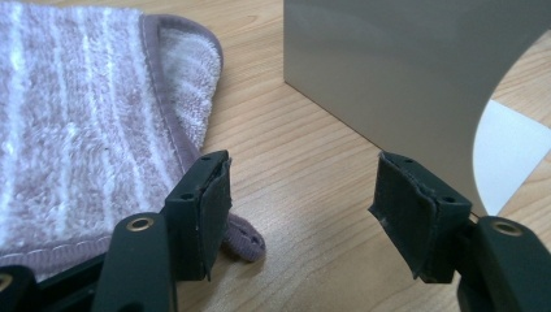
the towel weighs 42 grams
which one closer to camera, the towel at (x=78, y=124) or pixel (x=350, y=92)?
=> The towel at (x=78, y=124)
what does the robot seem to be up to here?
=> probably handling the towel, but it's not certain
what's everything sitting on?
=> a light wood-grain surface
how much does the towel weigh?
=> 42 grams
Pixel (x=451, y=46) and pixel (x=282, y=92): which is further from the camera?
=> Pixel (x=282, y=92)
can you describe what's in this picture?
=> a fuzzy purple-grey and white striped towel lies on the left, with its edge curling over near the bottom. on the right stands a smooth grey object with a curved edge, and something flat and white shows past it. two black gripper fingers reach in from the bottom.
